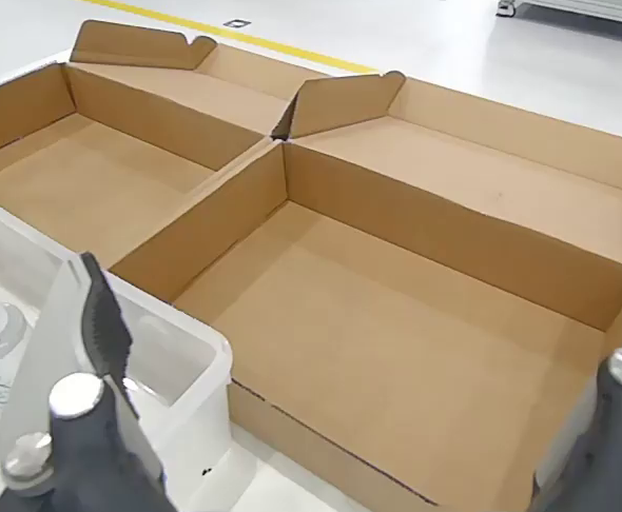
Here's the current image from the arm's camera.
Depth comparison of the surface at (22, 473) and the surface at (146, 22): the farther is the surface at (146, 22).
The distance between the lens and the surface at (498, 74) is 197.3 centimetres.
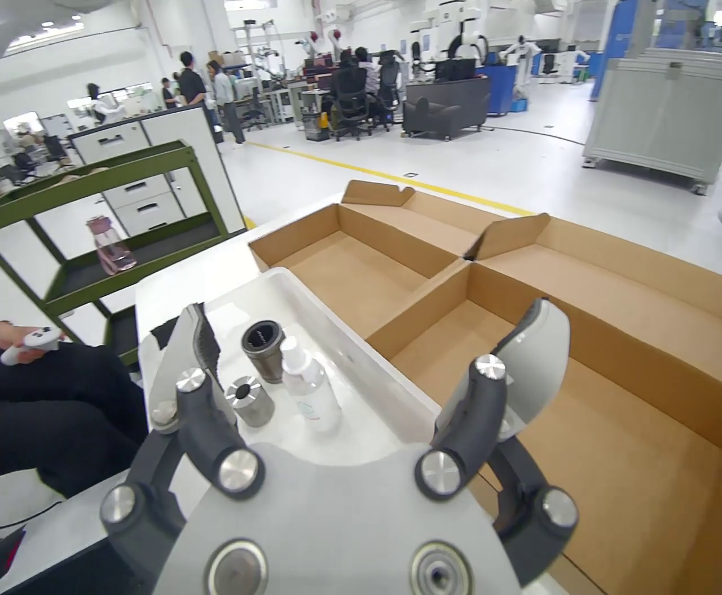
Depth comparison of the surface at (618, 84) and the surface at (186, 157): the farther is the surface at (618, 84).
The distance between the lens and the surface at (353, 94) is 316.0 centimetres.
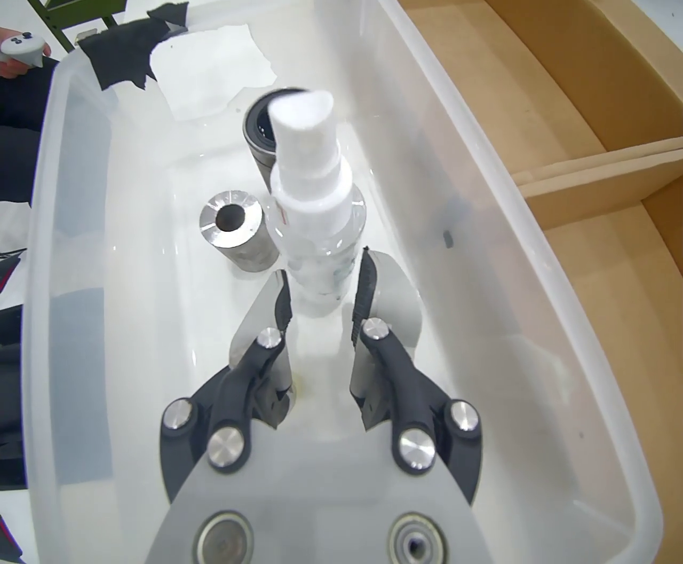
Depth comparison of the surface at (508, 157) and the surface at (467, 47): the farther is the surface at (467, 47).
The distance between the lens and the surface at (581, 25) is 19.0 centimetres.
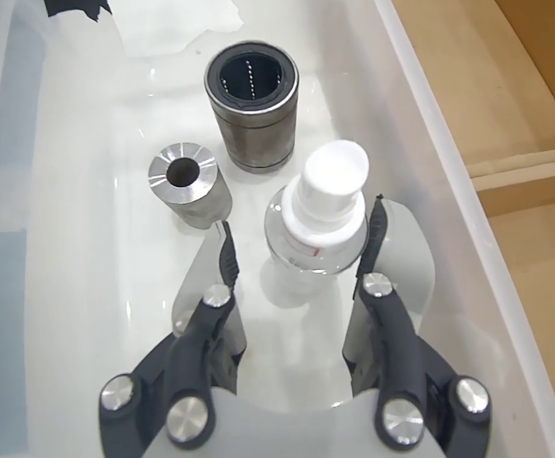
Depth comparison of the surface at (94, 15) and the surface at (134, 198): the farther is the surface at (134, 198).
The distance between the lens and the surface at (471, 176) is 13.8 centimetres.
